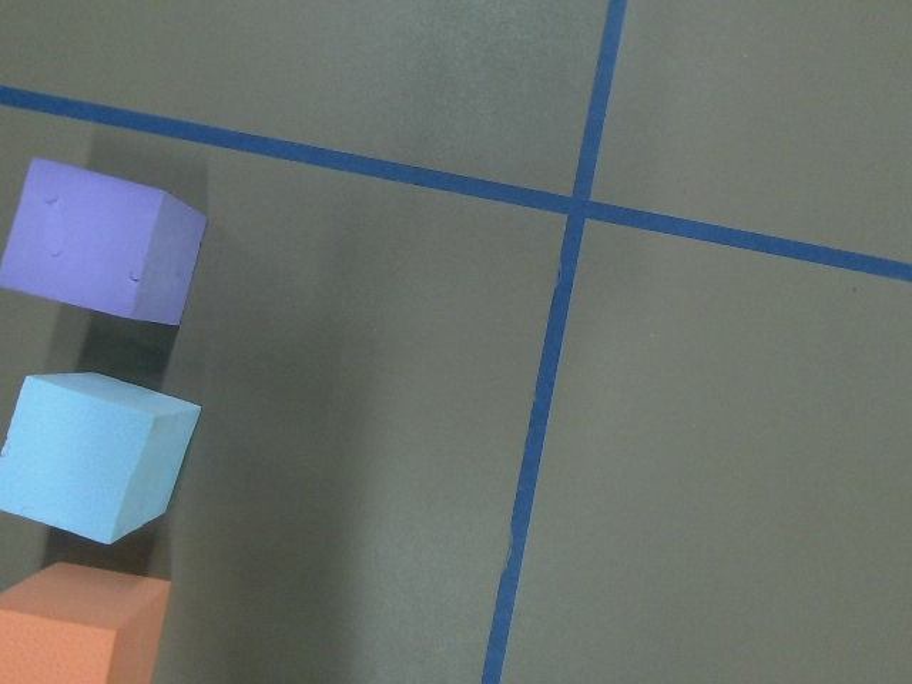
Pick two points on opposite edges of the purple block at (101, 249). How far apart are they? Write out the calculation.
Physical size: about 5.9 cm
Edges: (86, 307), (120, 180)
Apparent size = sqrt((120 - 86)^2 + (307 - 180)^2) = 131 px
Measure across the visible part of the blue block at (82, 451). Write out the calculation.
Physical size: about 8.0 cm
Edges: (10, 428), (174, 481)
Apparent size = sqrt((174 - 10)^2 + (481 - 428)^2) = 172 px
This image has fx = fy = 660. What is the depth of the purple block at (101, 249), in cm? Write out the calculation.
Depth = focal length * physical size / apparent size = 660 * 5.9 / 131 = 29.7 cm
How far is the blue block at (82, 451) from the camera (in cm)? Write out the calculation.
Depth = focal length * physical size / apparent size = 660 * 8.0 / 172 = 30.7 cm
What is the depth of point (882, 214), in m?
0.376
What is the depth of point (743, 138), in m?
0.374
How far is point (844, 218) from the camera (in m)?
0.375
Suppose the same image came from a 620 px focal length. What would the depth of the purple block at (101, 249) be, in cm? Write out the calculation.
Depth = focal length * physical size / apparent size = 620 * 5.9 / 131 = 27.9 cm
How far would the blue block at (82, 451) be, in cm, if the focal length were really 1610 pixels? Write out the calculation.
Depth = focal length * physical size / apparent size = 1610 * 8.0 / 172 = 74.9 cm
